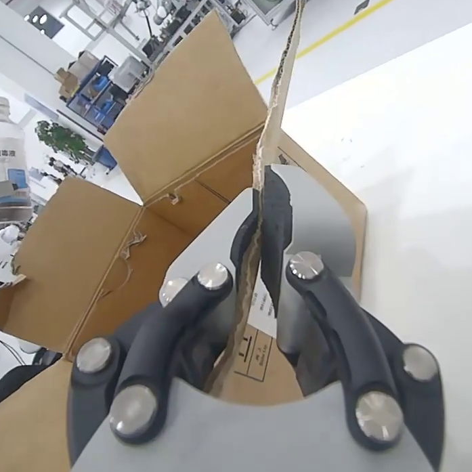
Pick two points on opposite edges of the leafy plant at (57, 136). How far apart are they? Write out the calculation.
True size ≈ 116.7 cm
Edges: (37, 125), (92, 156)
Apparent size = √((92 − 37)² + (156 − 125)²) = 63 px
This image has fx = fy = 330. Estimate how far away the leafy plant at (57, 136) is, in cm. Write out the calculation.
Distance from the camera = focal length × true size ÷ apparent size = 330 × 116.7 ÷ 63 = 611.3 cm
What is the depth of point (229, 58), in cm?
30.7
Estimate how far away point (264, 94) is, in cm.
267.6
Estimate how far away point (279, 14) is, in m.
3.607
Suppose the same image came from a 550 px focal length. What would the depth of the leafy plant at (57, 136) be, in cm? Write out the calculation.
Distance from the camera = focal length × true size ÷ apparent size = 550 × 116.7 ÷ 63 = 1018.8 cm
